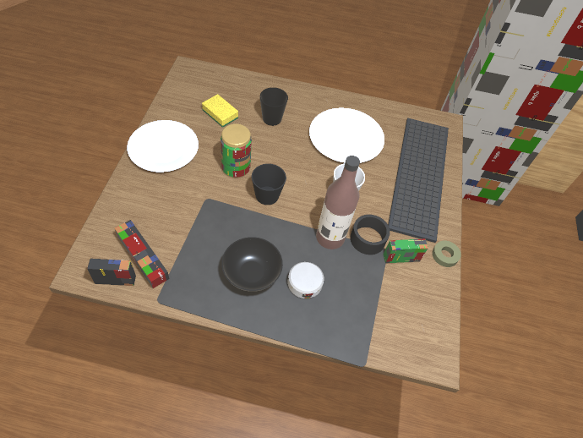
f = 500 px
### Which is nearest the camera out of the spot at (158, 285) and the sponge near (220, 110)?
the spot at (158, 285)

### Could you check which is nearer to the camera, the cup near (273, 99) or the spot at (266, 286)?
the spot at (266, 286)

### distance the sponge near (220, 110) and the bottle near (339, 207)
about 1.9 feet

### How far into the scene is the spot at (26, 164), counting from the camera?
about 7.8 feet

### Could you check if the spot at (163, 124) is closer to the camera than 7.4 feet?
yes

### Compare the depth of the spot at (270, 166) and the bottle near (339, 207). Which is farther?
the spot at (270, 166)

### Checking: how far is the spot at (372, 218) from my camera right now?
about 4.2 feet

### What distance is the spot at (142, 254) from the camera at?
about 3.9 feet

